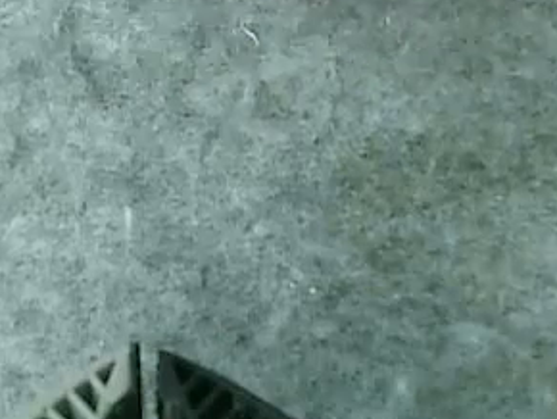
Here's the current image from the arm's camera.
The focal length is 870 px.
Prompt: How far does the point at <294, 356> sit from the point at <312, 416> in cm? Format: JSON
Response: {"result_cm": 1.1}

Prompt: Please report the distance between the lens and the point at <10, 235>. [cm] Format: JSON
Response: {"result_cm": 15.9}

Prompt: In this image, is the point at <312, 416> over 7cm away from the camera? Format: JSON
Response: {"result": true}

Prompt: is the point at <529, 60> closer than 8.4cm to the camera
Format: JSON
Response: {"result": false}

